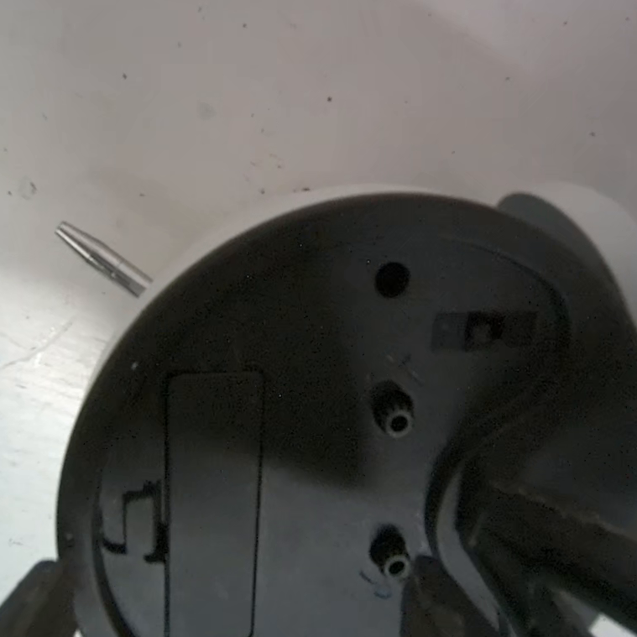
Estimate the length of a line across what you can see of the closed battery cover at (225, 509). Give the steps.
Physical size ≈ 1.7 cm
Opposite edges: (167, 508), (259, 510)
Size in pixels = √((259 − 167)² + (510 − 508)²) = 92 px
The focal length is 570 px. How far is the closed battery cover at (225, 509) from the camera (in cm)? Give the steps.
Depth = focal length × physical size ÷ size in pixels = 570 × 1.7 ÷ 92 = 10.5 cm
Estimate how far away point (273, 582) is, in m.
0.106
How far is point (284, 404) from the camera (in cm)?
9.8
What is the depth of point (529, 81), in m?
0.143
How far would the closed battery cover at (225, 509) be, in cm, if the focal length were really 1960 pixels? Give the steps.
Depth = focal length × physical size ÷ size in pixels = 1960 × 1.7 ÷ 92 = 36.2 cm
